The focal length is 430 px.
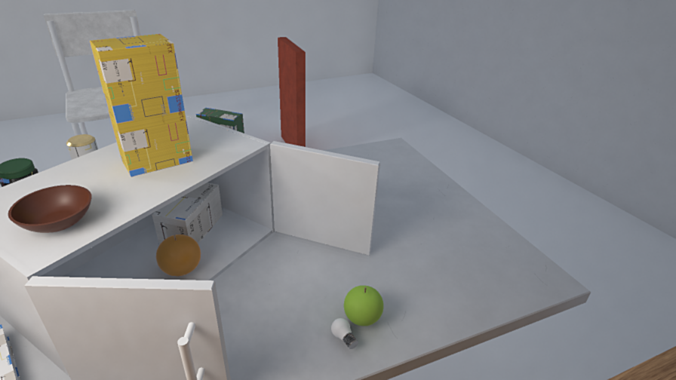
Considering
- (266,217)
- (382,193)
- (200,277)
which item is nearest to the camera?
(200,277)

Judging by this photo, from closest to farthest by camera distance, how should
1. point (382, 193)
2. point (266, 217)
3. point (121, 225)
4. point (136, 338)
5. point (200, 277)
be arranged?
1. point (136, 338)
2. point (121, 225)
3. point (200, 277)
4. point (266, 217)
5. point (382, 193)

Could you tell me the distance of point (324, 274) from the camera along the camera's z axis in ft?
2.499

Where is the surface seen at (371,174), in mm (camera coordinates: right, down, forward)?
(56, -26, 713)

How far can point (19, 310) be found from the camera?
0.560m

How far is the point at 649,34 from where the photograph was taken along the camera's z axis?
2.060m

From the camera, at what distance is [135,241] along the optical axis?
804mm

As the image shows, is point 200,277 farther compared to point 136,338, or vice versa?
point 200,277

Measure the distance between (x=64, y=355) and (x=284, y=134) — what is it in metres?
2.441

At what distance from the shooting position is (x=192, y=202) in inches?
31.09

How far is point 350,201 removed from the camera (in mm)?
756

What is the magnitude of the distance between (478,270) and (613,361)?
1.146m

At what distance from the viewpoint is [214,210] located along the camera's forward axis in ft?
2.779

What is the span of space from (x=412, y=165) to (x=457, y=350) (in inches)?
21.62

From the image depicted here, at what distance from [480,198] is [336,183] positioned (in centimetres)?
184.7

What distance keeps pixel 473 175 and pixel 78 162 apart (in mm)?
2320

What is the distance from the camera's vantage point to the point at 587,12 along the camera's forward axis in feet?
7.528

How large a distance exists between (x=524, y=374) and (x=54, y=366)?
4.661ft

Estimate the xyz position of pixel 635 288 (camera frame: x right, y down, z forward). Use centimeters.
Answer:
(129.5, 42.8, 185.0)

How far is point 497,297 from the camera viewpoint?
28.76 inches

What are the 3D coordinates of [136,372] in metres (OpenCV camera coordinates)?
(-0.253, 0.228, 0.532)

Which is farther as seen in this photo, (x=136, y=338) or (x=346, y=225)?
(x=346, y=225)

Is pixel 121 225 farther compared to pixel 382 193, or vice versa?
pixel 382 193
